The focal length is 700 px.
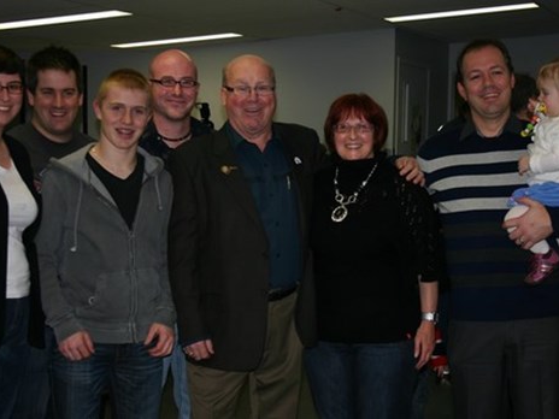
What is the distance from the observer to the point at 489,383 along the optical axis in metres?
2.41

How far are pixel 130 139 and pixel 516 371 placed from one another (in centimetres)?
153

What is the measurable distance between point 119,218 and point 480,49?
4.53 feet

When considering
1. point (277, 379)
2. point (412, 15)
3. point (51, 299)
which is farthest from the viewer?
point (412, 15)

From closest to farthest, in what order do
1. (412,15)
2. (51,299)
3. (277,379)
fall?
(51,299), (277,379), (412,15)

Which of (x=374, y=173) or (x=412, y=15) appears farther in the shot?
(x=412, y=15)

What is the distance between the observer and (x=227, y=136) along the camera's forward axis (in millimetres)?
2576

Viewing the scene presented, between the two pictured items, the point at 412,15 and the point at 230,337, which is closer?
the point at 230,337

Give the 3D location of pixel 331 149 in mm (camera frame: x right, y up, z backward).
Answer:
(192, 219, -2562)

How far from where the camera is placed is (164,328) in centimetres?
232

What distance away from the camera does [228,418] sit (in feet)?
8.53

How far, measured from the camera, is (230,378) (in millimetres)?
2544

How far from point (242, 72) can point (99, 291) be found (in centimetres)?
94

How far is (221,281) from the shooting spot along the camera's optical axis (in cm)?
247

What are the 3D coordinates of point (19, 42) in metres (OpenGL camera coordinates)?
(-3.43, 2.21, -9.30)

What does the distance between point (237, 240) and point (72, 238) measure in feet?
1.84

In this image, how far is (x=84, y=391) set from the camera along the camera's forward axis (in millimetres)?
2272

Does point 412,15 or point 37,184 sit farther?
point 412,15

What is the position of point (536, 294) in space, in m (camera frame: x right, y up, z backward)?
(0.88, -0.29, -2.38)

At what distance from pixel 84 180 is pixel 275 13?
5.30 m

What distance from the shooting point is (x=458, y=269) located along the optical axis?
7.99 ft

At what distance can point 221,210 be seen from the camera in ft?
8.07

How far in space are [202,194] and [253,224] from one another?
0.68 ft
